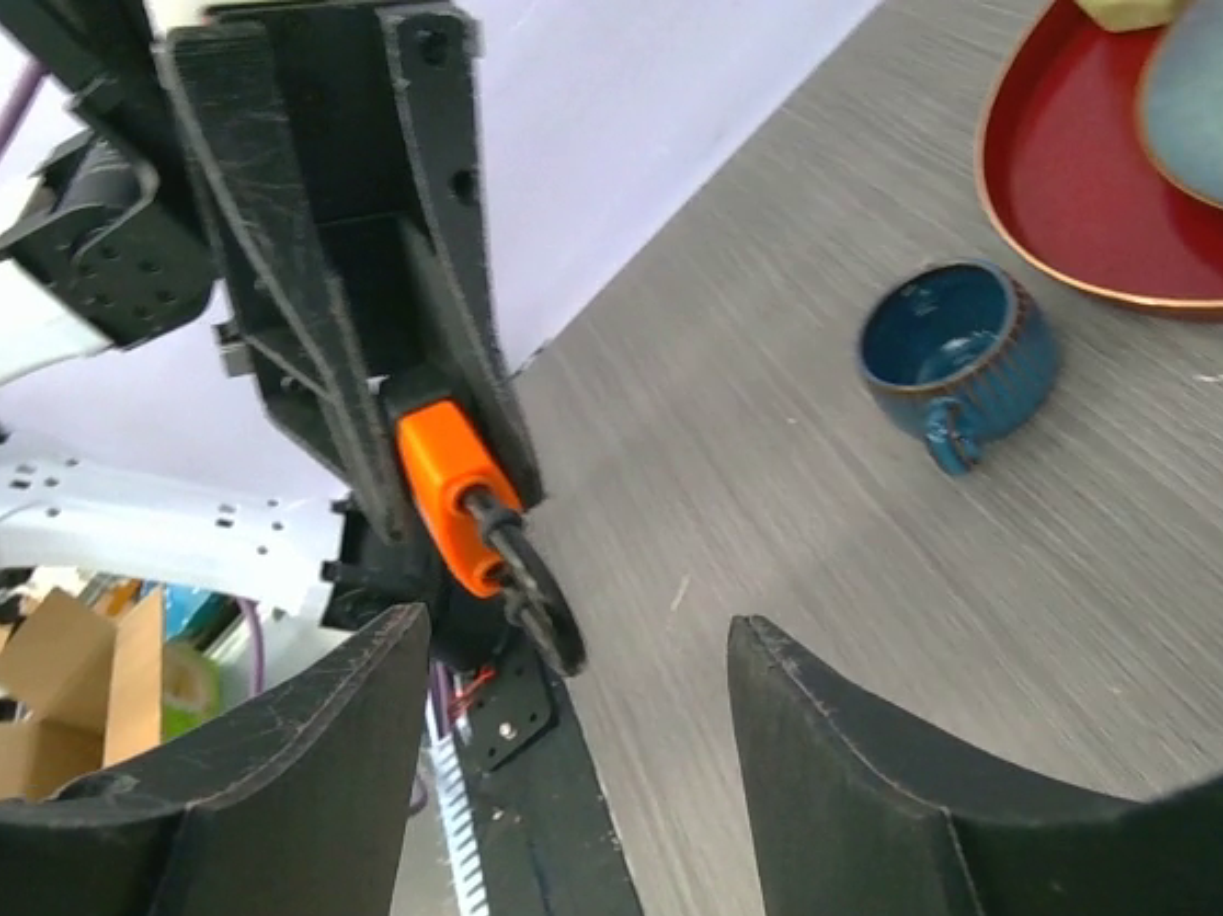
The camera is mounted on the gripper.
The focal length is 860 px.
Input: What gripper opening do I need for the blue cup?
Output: Maybe 8.1 cm.
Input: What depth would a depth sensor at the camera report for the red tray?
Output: Roughly 45.0 cm.
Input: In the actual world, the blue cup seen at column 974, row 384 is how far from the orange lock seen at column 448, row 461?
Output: Straight line: 29.1 cm.
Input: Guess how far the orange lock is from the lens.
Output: Depth: 18.5 cm.
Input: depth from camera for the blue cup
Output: About 38.6 cm from the camera.
